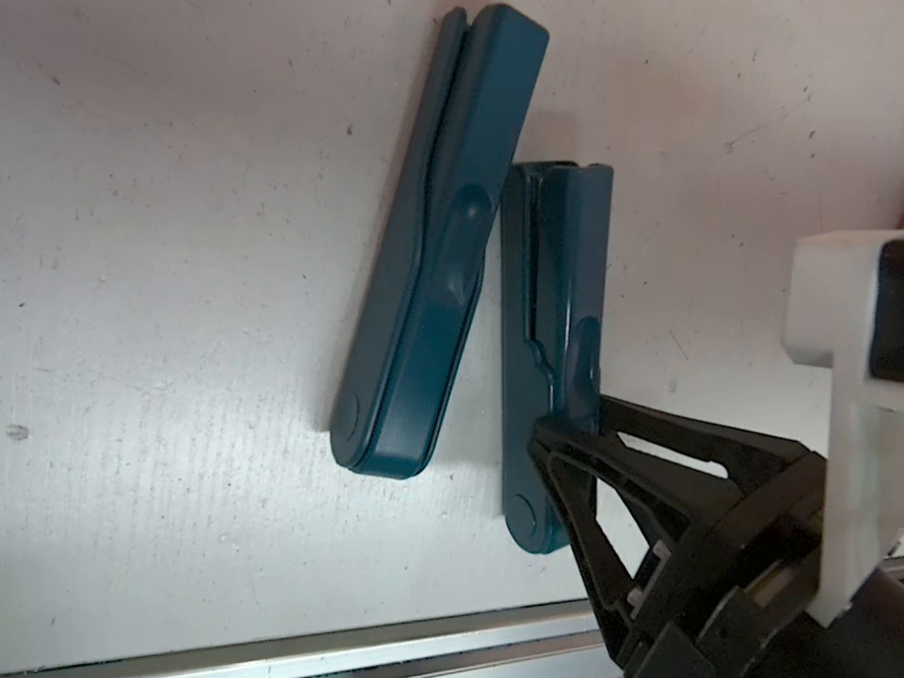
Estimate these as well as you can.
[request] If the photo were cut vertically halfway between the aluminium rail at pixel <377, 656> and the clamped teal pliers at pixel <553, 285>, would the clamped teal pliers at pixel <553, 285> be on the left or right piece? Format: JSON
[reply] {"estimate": "right"}
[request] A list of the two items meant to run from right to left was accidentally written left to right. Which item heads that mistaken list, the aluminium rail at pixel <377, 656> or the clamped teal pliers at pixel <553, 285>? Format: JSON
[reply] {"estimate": "the aluminium rail"}
